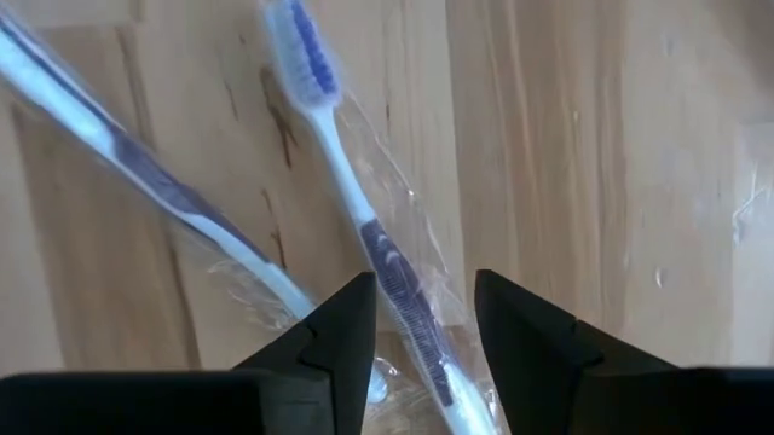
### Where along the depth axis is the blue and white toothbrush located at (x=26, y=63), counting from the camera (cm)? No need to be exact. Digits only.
11

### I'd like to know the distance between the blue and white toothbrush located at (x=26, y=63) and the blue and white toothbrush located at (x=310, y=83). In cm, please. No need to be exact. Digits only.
8

